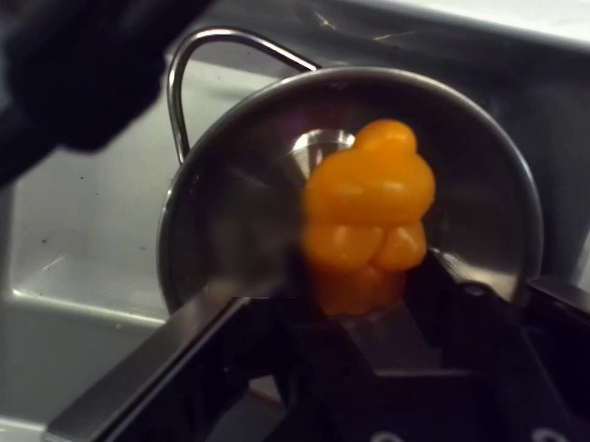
Question: The spot at [80, 401] is how far from the camera?
Answer: 8.4 cm

Question: Work out how far the spot at [228, 56] is from the camera's viewpoint.
Answer: 20.9 cm

Question: How far would I have to move to get from the spot at [567, 230] to the spot at [426, 96] in a straight line?
Answer: 6.4 cm

Question: What's the depth to the spot at [435, 277]?
Answer: 14.2 cm

Question: Compute the depth of the spot at [98, 299] in camera coordinates.
Answer: 23.1 cm

Question: How far from the camera would you say the spot at [426, 96] is?
Answer: 13.6 cm

Question: how far away is the spot at [567, 230] from the camera in this shot
Answer: 14.8 cm

Question: Tell me the distance between the camera and the spot at [127, 291].
Answer: 23.0 cm

